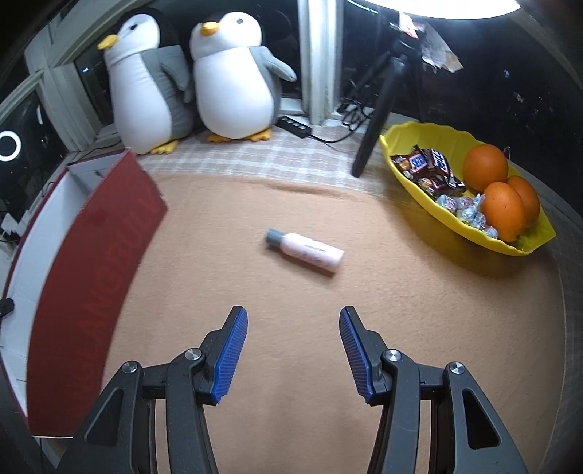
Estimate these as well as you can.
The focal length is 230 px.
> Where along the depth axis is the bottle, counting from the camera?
190mm
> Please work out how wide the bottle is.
20mm
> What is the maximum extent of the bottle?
72mm
